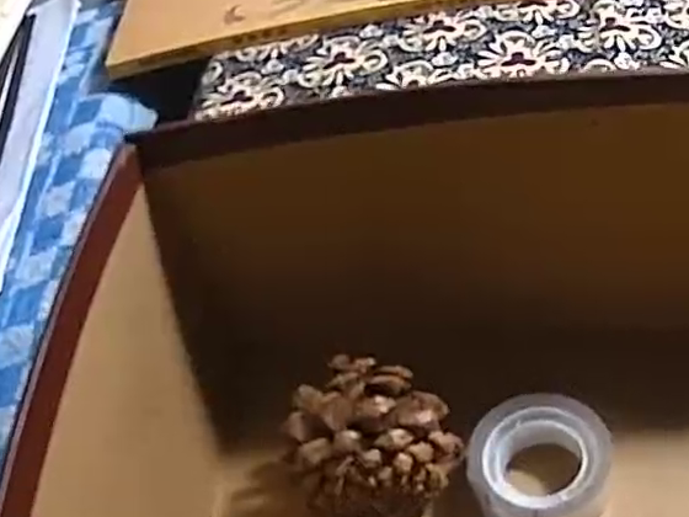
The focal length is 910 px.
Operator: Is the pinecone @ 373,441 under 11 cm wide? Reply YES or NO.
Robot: YES.
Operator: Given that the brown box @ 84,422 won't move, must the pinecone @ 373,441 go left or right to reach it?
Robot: Left.
